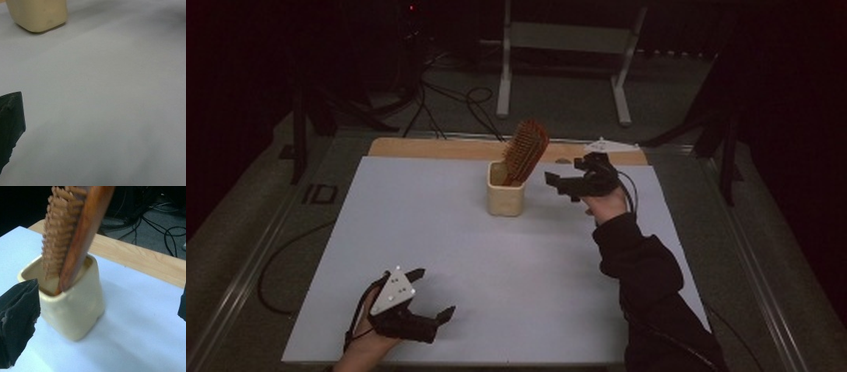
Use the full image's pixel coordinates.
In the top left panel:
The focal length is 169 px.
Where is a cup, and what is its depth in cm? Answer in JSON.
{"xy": [37, 14], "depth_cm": 25.9}
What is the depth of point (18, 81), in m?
0.21
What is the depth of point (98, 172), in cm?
13.8
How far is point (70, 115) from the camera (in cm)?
17.6
